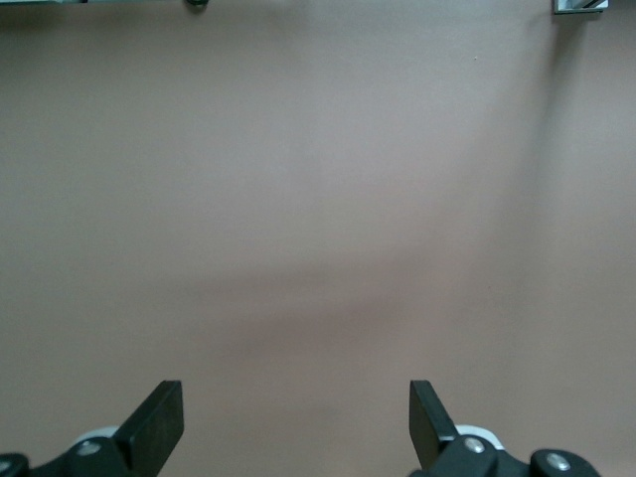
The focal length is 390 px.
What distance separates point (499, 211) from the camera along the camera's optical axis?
608 millimetres

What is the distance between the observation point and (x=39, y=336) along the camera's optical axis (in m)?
0.57

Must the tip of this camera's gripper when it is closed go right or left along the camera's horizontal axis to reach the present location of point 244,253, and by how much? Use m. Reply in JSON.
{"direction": "left", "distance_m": 0.105}

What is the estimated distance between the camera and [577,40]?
587 mm

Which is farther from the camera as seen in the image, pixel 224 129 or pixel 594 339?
pixel 594 339

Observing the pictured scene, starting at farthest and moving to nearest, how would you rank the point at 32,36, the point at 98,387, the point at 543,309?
the point at 543,309 → the point at 98,387 → the point at 32,36

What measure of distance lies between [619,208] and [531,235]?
15.6 cm

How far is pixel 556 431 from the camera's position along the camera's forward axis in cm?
66.5

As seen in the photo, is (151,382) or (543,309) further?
(543,309)

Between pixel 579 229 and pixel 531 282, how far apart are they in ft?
0.39

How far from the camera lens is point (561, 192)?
0.61 m

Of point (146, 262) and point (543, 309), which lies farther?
point (543, 309)

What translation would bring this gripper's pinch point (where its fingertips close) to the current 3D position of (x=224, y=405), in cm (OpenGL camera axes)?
(-14.4, -19.6, -44.3)

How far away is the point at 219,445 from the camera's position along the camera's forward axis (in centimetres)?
61.5

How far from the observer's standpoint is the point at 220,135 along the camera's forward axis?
21.96 inches

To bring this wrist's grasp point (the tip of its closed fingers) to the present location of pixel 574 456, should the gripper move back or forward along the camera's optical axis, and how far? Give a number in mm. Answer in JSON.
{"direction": "back", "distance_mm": 67}

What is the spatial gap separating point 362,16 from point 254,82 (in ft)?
0.60

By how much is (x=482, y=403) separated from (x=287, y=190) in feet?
1.58

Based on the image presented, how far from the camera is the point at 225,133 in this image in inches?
21.98

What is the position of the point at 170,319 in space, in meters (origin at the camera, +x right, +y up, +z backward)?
(-0.229, -0.117, -0.584)

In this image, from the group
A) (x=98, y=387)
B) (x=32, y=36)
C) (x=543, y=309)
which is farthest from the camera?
(x=543, y=309)

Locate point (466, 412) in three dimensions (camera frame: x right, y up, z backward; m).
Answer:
(0.245, -0.287, -0.645)

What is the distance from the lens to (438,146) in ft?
1.93

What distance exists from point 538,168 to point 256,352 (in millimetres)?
530

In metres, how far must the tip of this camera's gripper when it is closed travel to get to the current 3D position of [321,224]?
0.43

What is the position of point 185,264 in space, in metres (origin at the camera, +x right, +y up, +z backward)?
(-0.203, -0.033, -0.576)

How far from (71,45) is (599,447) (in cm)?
106.0
